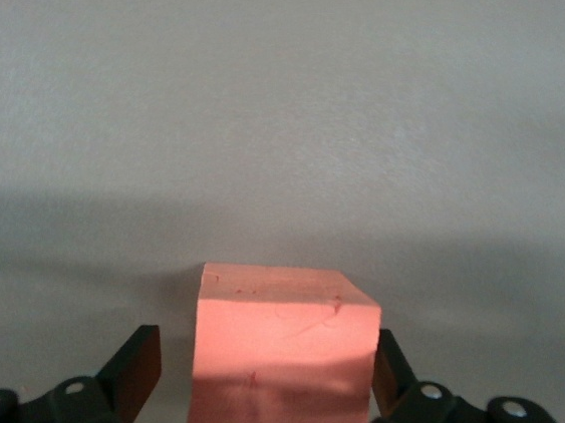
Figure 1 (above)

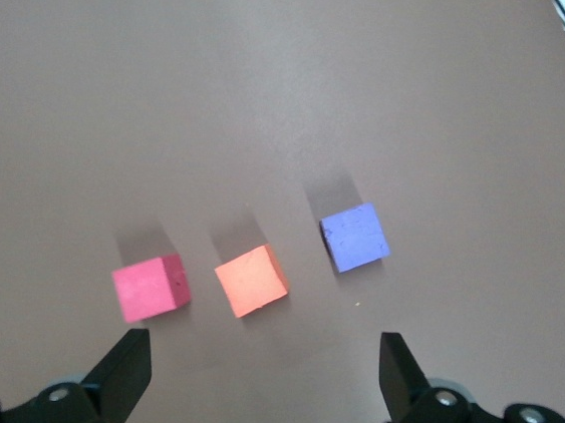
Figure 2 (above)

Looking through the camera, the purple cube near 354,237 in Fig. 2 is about 42.5 centimeters away.
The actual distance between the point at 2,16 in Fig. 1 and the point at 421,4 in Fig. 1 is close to 17.7 centimeters.
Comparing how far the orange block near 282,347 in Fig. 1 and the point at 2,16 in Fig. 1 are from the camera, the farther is the point at 2,16 in Fig. 1.
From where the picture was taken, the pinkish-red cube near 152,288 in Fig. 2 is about 43.5 centimeters away.
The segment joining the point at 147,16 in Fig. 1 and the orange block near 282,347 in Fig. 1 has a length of 14.2 centimeters.
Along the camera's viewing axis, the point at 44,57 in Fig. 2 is 51.0 centimeters out.
